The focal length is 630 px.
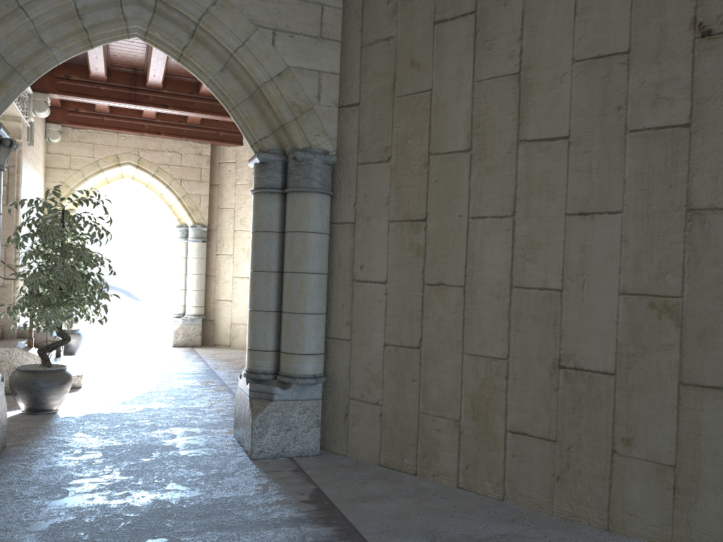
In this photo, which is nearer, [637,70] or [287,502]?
[637,70]

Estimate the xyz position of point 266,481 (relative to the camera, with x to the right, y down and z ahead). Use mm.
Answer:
(-474, 906, 3122)

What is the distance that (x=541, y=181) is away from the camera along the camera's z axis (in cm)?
287

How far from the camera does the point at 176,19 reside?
3.37 meters

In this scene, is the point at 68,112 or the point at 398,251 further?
the point at 68,112

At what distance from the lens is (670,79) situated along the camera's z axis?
8.25 feet

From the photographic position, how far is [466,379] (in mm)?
3118

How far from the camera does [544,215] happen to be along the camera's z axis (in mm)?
2857

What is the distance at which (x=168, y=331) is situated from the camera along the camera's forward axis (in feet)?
37.6

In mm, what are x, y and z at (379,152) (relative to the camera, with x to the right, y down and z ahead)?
(101, -827, 3494)

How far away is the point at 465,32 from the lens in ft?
10.3

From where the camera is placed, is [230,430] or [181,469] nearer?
[181,469]

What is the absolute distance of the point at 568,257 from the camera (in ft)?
9.13

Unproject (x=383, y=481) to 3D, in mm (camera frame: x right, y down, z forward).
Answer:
(114, 930, 3202)

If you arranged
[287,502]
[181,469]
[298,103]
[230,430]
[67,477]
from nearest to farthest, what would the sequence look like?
[287,502] → [67,477] → [181,469] → [298,103] → [230,430]

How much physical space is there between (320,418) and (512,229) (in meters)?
1.54

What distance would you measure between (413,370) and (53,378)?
8.57ft

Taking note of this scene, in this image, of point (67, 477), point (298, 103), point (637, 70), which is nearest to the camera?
point (637, 70)

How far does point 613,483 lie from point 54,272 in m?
3.75

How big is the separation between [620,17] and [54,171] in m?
7.68

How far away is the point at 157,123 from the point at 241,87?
18.4ft

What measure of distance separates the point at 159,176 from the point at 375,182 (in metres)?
6.11

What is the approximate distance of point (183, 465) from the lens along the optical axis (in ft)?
10.9
